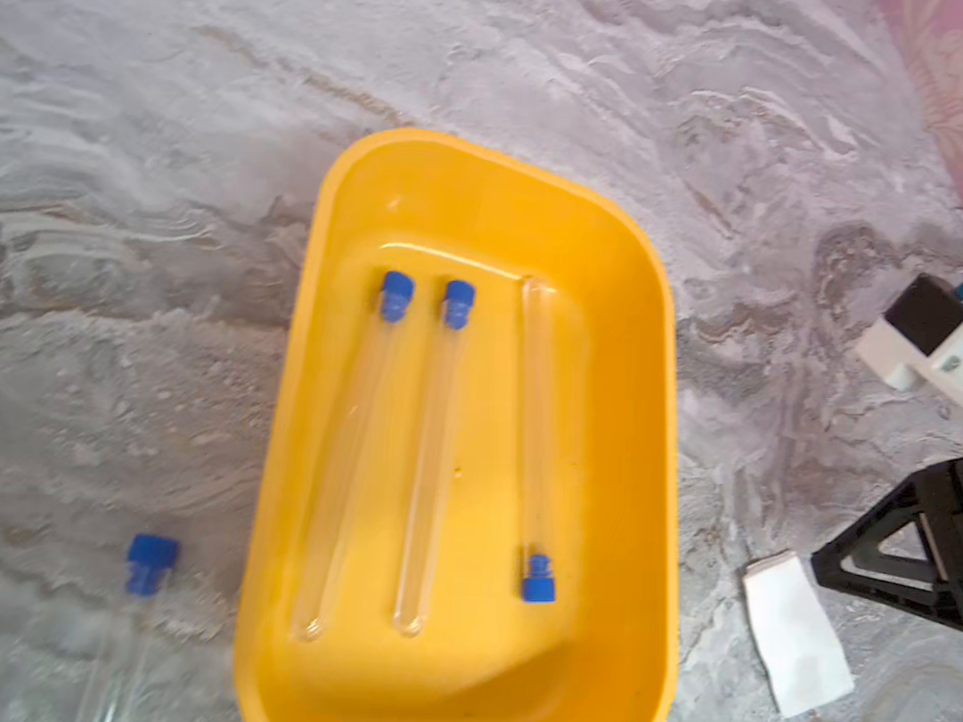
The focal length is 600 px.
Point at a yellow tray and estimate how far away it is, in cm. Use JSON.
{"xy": [507, 710], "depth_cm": 27.0}
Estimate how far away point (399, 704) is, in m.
0.25
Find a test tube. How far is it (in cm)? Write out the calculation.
Location: (436, 443)
Edges: (410, 634), (459, 281)
Size in the image = √((459 − 410)² + (634 − 281)²) = 356 px
True size ≈ 15.8 cm
Distance from the camera = focal length × true size ÷ size in the image = 600 × 15.8 ÷ 356 = 26.6 cm
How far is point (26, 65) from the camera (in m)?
0.26
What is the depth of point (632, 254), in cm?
29.4
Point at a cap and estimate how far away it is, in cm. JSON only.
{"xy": [460, 296], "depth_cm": 29.8}
